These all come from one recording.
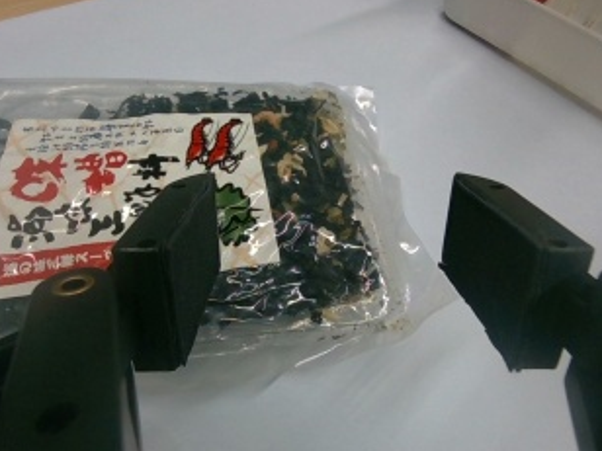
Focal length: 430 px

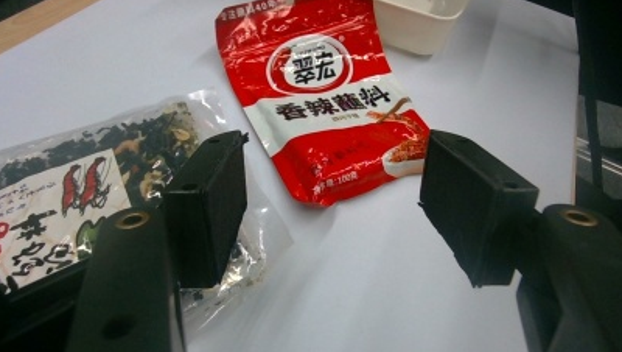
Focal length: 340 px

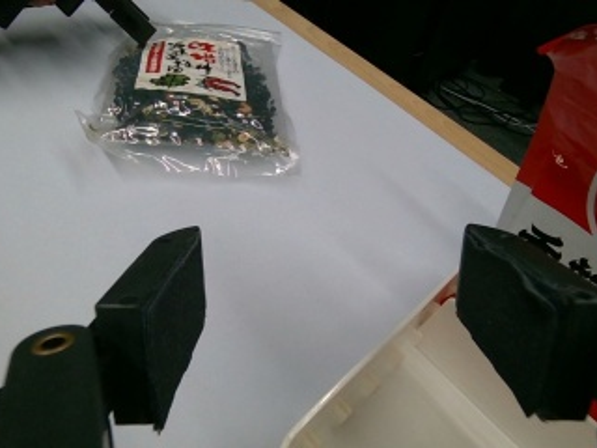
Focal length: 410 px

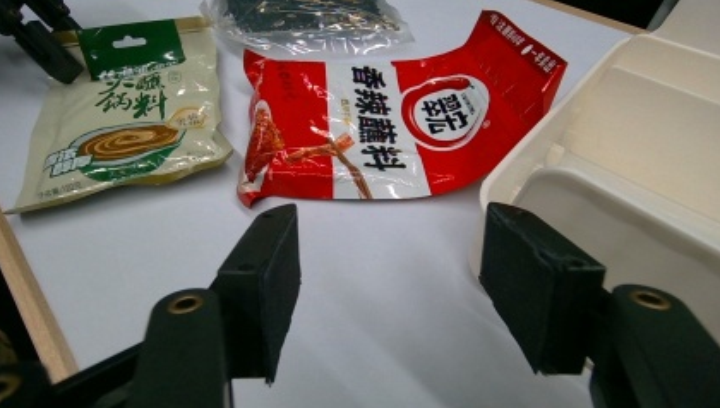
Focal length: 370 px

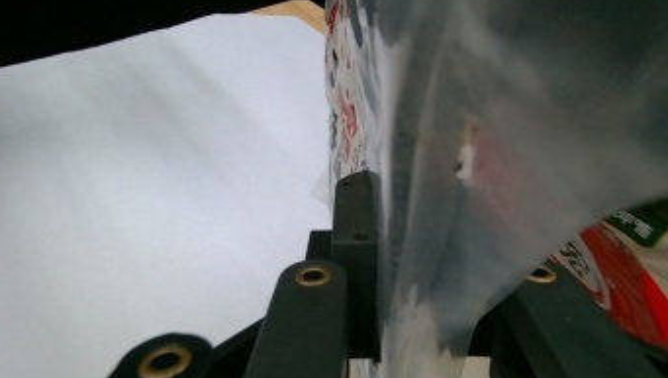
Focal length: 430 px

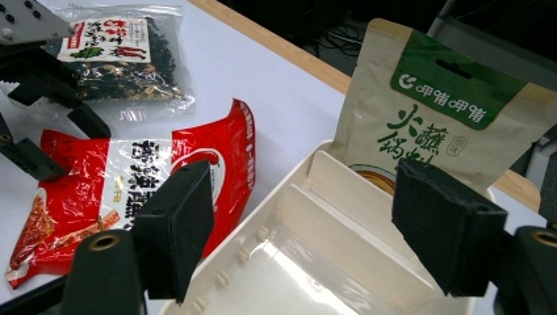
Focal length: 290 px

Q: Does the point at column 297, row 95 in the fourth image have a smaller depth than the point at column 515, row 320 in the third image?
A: No.
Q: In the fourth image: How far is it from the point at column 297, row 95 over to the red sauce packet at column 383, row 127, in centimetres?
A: Roughly 6.4 centimetres.
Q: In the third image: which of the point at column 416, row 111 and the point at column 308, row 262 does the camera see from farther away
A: The point at column 416, row 111.
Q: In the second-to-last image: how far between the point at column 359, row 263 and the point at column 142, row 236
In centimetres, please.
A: Roughly 36.8 centimetres.
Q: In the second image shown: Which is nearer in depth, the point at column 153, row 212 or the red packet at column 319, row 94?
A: The point at column 153, row 212.
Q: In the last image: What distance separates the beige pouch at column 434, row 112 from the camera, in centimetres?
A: Roughly 21.2 centimetres.
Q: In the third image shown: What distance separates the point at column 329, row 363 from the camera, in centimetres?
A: Roughly 25.9 centimetres.
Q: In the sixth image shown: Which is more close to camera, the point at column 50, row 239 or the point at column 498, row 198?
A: The point at column 50, row 239.
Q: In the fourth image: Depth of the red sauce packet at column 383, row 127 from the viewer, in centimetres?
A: Roughly 26.2 centimetres.
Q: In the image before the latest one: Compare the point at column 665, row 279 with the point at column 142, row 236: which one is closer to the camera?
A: The point at column 665, row 279.
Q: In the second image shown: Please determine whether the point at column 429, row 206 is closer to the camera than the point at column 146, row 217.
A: No.
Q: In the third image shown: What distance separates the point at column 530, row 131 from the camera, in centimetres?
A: Roughly 179.8 centimetres.
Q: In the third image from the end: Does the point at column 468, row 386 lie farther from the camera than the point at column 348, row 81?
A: No.
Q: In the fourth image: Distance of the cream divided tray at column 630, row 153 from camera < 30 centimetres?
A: Yes.
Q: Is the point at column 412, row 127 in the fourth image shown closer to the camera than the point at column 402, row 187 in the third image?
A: Yes.
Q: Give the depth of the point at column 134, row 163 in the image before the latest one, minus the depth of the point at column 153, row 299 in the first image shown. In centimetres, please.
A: 38.1 centimetres.
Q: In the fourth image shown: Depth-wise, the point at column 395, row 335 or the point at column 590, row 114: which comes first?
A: The point at column 395, row 335.
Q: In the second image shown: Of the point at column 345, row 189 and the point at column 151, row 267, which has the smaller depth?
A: The point at column 151, row 267.
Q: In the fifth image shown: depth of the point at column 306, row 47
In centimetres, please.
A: Roughly 62.6 centimetres.
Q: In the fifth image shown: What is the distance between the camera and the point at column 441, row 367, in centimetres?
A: Roughly 7.8 centimetres.
